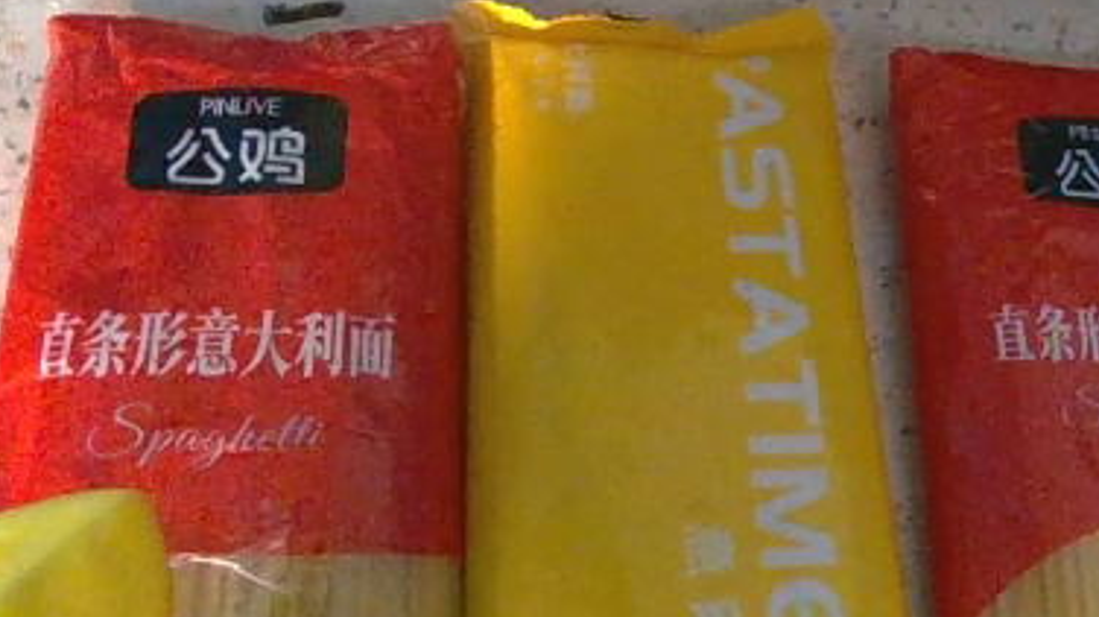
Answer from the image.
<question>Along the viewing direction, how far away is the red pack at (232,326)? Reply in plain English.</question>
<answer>Depth: 0.201 meters.</answer>
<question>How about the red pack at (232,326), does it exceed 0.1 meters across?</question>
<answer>No.</answer>
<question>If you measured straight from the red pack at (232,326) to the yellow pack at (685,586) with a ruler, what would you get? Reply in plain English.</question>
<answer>Estimated: 0.093 meters.</answer>
